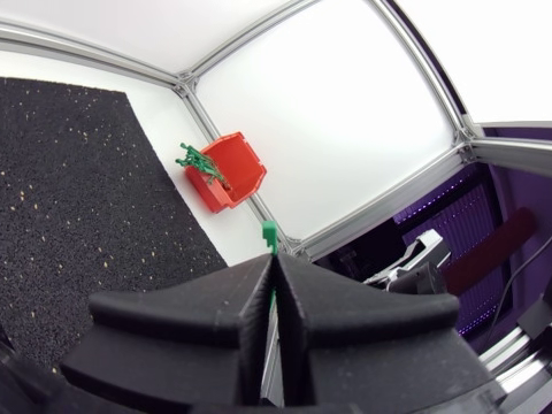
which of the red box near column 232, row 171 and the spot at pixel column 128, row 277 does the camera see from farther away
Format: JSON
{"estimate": "red box near column 232, row 171"}
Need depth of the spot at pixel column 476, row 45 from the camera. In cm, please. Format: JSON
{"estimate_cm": 41.5}
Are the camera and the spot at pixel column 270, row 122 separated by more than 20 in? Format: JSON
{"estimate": true}
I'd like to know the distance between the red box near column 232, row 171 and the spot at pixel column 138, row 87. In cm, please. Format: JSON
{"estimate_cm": 36.1}
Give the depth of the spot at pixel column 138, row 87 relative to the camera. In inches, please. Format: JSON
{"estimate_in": 22.0}
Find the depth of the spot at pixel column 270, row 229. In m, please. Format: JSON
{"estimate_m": 0.106}
